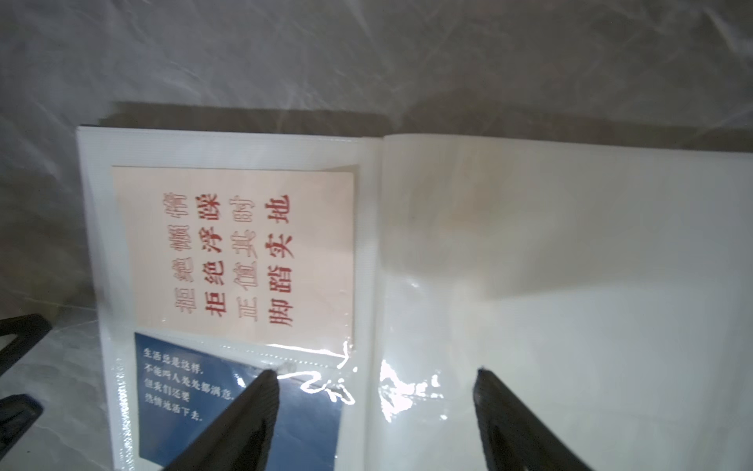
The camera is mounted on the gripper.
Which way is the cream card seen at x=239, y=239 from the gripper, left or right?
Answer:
left
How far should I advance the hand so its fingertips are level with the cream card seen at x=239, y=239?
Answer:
6.5 cm
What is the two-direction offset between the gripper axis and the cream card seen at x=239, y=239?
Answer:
left by 7.5 cm; up by 2.1 cm
